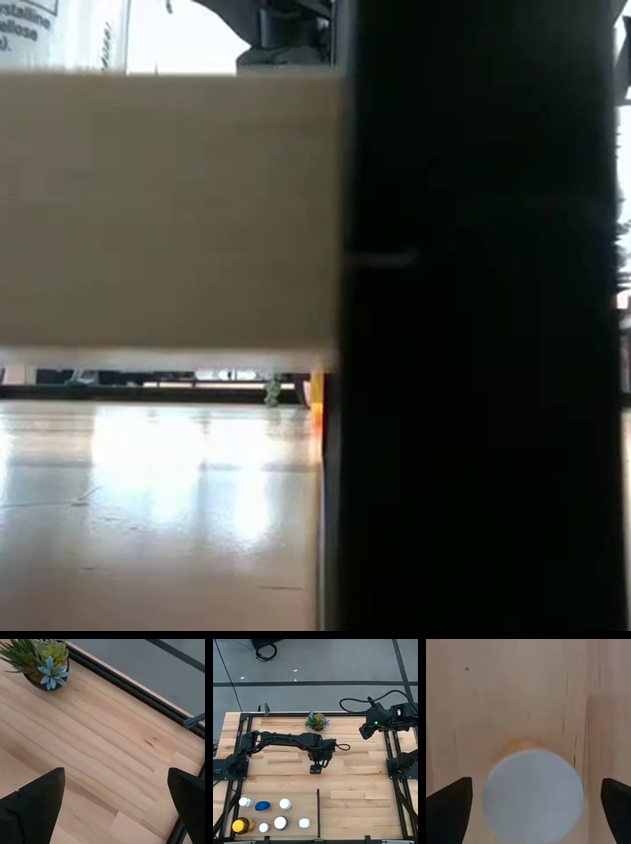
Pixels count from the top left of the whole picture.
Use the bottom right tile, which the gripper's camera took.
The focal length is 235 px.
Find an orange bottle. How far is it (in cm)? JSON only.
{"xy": [533, 798], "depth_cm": 11.1}
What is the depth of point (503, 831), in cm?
11.3
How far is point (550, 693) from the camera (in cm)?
16.0
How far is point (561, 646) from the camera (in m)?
0.155
